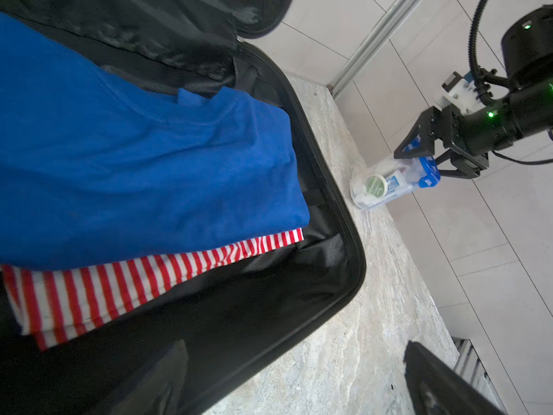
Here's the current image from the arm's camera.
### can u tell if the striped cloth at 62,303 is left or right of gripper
left

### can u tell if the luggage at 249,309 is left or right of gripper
left

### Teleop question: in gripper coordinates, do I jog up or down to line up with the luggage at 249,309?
down

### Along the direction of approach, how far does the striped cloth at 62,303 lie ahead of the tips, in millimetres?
54 millimetres

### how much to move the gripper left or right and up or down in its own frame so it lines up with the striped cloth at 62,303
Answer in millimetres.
152 millimetres left, 26 millimetres down

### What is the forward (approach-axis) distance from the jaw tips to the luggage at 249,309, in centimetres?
12.9 centimetres

